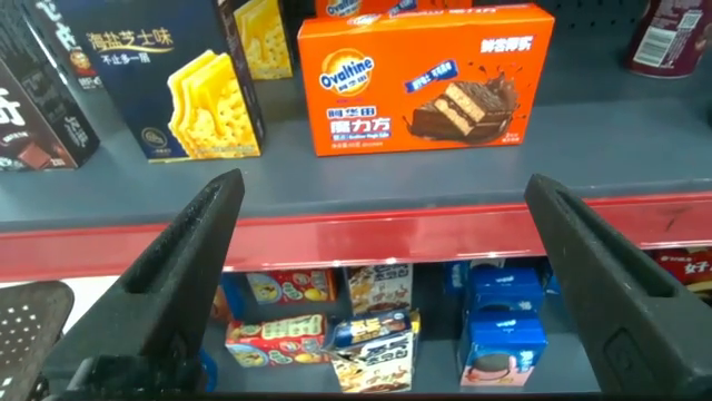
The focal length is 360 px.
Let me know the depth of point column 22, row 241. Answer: The distance from the camera to point column 22, row 241 comes out to 10.6 inches.
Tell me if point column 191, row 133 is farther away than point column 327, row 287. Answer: No.
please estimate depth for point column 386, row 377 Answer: Point column 386, row 377 appears at a camera distance of 19.9 inches.
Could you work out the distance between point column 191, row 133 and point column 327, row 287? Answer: A straight line from point column 191, row 133 to point column 327, row 287 would be 15.2 inches long.
